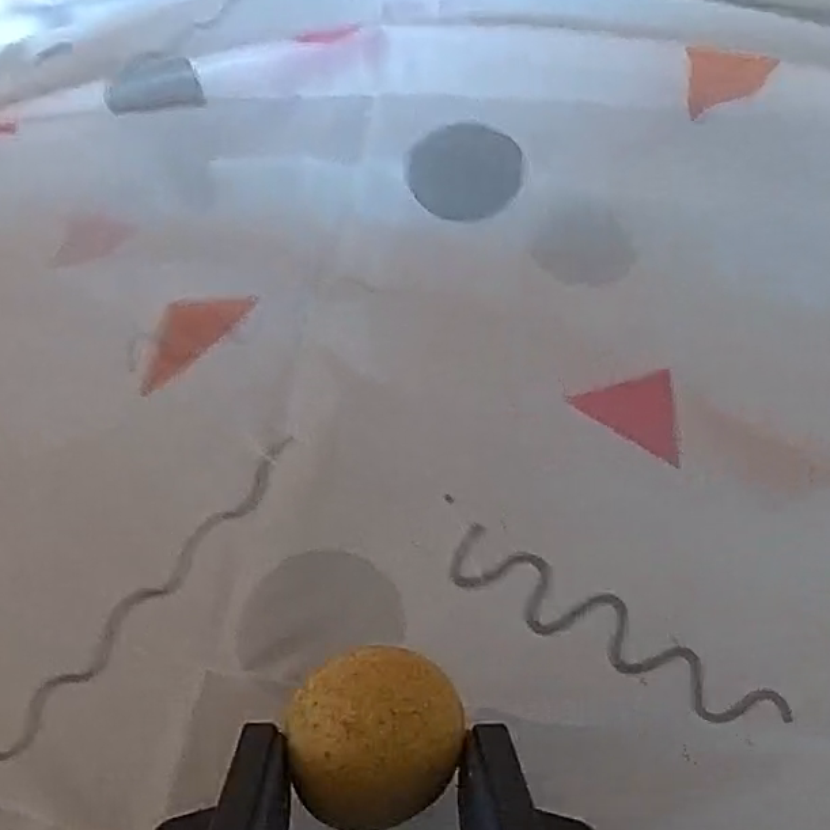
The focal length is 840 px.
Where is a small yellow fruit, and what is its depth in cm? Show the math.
Pixel: (378, 720)
Edges: (338, 656), (411, 817)
Size in the image = √((411 − 338)² + (817 − 656)²) = 177 px
Physical size ≈ 2.5 cm
Distance from the camera = focal length × physical size / size in the image = 840 × 2.5 / 177 = 11.9 cm
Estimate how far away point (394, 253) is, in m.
0.196
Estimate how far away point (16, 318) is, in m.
0.202
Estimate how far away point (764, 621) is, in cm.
13.9
